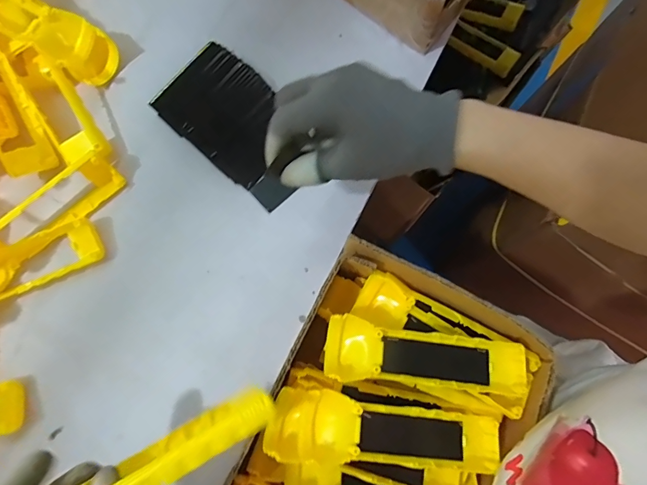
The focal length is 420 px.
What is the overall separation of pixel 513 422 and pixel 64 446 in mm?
385

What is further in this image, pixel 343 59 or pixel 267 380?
pixel 343 59

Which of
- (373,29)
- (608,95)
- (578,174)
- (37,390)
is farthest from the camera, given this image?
(608,95)

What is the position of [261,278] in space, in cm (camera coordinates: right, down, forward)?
(-5.9, 3.4, 39.4)

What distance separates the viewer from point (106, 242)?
15.43 inches

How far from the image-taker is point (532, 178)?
28.7 cm

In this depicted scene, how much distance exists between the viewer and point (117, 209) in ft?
1.307

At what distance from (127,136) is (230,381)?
0.844 ft

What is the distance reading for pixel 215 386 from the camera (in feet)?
1.222

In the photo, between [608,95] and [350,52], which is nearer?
[350,52]

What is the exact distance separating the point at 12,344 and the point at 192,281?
0.169 meters

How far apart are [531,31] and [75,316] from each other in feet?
2.418

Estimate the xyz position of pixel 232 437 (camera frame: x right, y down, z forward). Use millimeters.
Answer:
(-57, 123, 264)

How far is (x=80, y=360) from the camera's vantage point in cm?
37.8

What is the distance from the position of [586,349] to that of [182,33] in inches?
21.29

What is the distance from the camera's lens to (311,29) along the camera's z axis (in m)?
0.443

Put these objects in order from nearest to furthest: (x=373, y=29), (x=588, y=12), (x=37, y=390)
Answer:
(x=37, y=390) < (x=373, y=29) < (x=588, y=12)

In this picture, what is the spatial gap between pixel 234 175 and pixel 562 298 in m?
0.602

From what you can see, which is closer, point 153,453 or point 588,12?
point 153,453

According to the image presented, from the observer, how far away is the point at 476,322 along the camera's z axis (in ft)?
1.228

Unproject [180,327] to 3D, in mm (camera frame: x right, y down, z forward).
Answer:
(-132, 78, 386)

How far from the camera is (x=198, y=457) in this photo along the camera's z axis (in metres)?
0.257

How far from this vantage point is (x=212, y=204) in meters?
0.399
